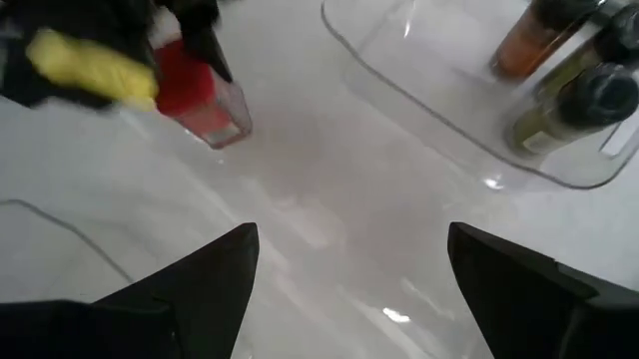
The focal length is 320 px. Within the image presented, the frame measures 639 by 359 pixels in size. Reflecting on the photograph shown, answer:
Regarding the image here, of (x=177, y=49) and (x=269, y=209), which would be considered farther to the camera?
(x=269, y=209)

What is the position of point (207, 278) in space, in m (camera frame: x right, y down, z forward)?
(-0.026, 0.021, 0.071)

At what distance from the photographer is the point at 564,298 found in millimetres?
61

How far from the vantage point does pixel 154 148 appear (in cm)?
37.3

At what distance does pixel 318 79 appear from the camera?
369 millimetres

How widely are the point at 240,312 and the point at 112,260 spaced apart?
338mm

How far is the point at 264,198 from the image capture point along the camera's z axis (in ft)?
1.14

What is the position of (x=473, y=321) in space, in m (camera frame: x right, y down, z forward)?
(0.141, 0.133, 0.307)

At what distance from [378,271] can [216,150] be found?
0.22 meters

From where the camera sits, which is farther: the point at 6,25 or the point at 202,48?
the point at 202,48

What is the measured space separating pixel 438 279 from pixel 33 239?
1.468 ft

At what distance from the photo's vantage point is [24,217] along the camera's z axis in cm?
37.3

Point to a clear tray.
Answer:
[438,110]

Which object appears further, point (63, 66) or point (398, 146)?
point (398, 146)

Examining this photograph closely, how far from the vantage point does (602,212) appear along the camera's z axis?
0.31 metres

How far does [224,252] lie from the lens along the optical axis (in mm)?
81

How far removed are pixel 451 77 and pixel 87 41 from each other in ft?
1.06

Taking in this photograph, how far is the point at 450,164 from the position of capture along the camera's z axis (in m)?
0.34
